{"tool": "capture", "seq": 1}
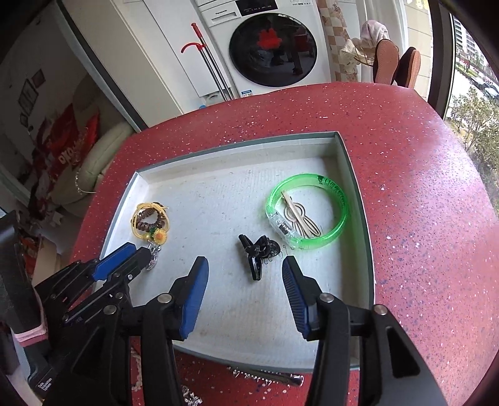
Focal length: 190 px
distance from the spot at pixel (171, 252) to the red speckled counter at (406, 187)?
Looks like 272 millimetres.
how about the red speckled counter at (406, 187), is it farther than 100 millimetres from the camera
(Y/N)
Y
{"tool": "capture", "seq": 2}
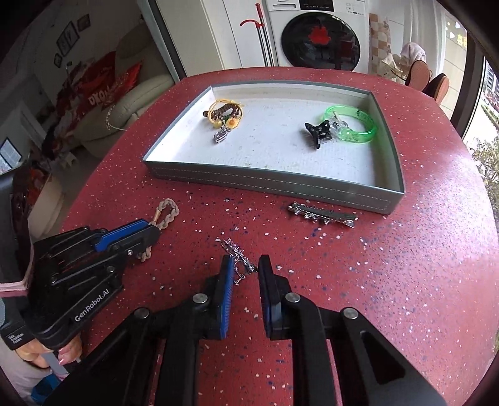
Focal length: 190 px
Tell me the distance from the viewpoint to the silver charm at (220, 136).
That's 245 millimetres.
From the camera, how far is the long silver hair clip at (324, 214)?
I'd say 159 millimetres.
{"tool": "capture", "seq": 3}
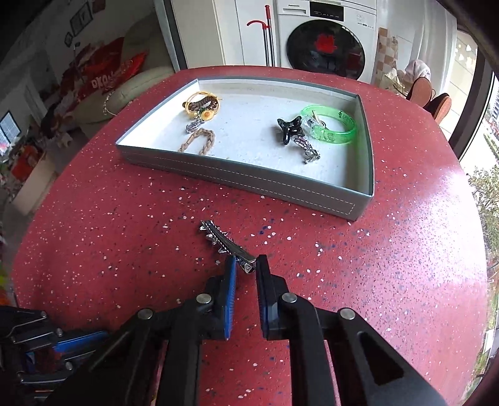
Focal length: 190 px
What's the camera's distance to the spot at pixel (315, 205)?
The spot at pixel (315, 205) sits about 151 millimetres away.
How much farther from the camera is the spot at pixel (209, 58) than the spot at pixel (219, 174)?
About 662 millimetres.
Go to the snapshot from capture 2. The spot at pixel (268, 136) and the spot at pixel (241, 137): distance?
Close to 36 millimetres.
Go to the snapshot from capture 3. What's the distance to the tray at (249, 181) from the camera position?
Estimated at 161 millimetres.
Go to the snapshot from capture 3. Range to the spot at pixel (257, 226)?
Depth: 156 millimetres.
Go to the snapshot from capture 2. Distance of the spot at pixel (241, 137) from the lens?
The spot at pixel (241, 137) sits about 243 millimetres away.
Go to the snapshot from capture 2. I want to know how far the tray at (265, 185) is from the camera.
Depth: 180 millimetres.
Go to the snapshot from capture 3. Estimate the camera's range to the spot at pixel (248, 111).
It's about 250 millimetres away.
